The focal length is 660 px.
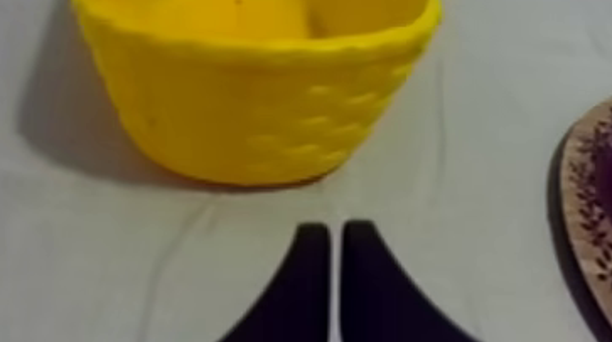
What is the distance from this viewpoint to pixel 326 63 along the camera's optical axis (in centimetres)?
30.5

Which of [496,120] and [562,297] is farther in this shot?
[496,120]

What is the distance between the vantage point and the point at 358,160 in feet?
1.38

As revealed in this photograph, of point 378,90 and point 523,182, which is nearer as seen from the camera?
point 378,90

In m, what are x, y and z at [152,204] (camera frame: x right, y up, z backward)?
(-0.088, -0.020, -0.368)

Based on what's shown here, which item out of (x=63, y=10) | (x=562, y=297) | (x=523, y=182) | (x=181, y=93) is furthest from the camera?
(x=63, y=10)

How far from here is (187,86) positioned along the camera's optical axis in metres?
0.31

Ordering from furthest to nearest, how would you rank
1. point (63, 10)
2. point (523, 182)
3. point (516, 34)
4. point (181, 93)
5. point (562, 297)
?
point (516, 34)
point (63, 10)
point (523, 182)
point (562, 297)
point (181, 93)

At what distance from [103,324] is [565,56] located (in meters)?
0.45

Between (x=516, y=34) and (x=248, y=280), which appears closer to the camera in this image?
(x=248, y=280)

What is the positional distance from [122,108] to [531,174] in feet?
0.90

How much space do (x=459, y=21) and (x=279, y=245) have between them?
0.30 metres

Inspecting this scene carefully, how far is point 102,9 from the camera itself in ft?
0.95

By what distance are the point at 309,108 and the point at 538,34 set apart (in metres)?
0.33

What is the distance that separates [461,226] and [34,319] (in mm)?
250

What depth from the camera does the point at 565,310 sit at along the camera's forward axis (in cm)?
35.3

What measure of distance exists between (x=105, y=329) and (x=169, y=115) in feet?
0.38

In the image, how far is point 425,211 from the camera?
39.6cm

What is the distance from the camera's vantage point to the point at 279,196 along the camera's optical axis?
0.39m

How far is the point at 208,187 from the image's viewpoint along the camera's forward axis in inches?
15.12

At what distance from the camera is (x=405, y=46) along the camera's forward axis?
32.0 cm

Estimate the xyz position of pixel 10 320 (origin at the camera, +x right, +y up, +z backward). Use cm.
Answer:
(-14.8, -7.7, -29.9)

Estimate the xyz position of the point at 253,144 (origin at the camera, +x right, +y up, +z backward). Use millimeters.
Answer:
(-28, 14, -348)
